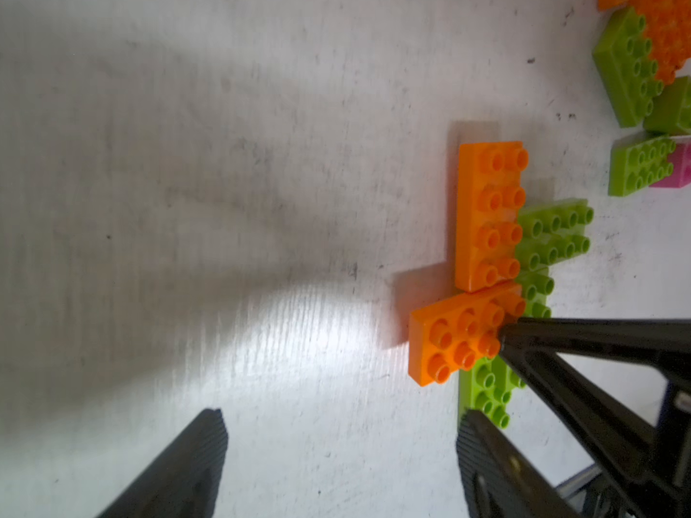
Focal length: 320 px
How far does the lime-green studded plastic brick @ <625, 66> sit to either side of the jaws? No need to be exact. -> 0.17 meters right or so.
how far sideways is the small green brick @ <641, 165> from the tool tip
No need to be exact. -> About 0.21 meters right.
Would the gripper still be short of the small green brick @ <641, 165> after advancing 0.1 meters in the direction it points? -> Yes
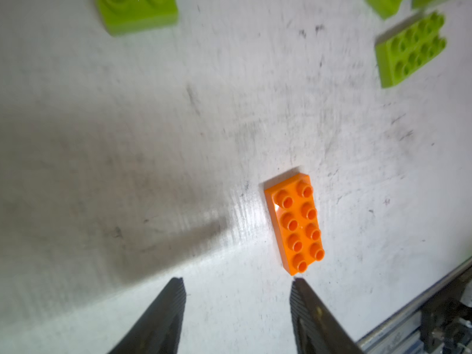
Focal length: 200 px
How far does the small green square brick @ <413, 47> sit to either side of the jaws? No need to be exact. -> 0.13 meters right or so.
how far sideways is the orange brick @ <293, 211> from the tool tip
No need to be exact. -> About 0.04 meters right.
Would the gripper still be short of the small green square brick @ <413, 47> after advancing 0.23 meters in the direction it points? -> No
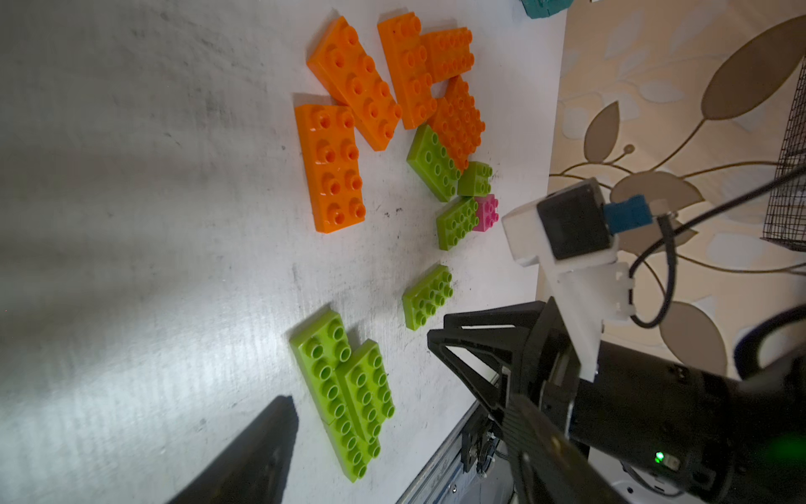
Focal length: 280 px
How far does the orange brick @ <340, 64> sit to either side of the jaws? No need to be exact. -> 0.03 meters left or so.
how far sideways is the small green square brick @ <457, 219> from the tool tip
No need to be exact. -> About 0.05 meters right.
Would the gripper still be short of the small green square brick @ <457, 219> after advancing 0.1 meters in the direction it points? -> Yes
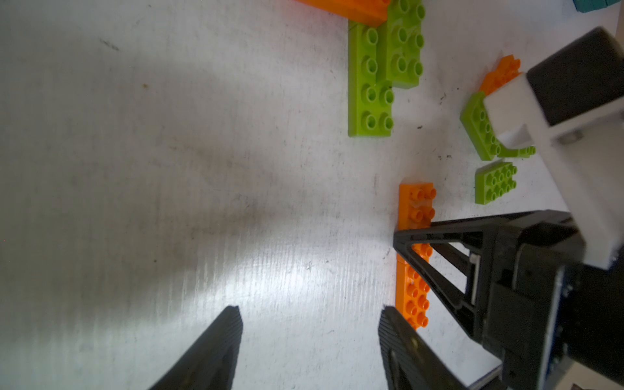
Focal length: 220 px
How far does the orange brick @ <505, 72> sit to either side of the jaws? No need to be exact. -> 0.20 meters right or so.
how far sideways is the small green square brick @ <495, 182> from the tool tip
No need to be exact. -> About 0.20 meters right.
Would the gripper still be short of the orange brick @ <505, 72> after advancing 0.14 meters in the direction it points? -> Yes
